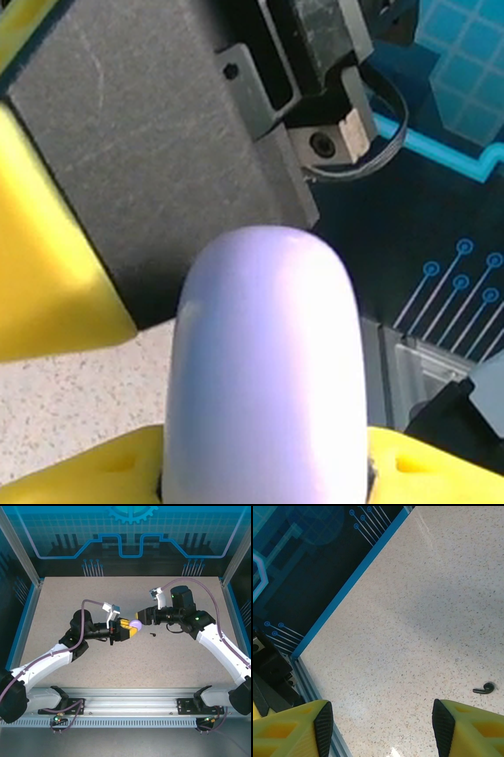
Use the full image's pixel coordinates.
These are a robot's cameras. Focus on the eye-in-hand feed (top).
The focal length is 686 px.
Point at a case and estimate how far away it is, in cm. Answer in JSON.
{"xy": [265, 430], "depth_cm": 6.1}
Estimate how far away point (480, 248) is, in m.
0.73
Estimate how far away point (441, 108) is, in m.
0.67
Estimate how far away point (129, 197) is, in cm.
9.0
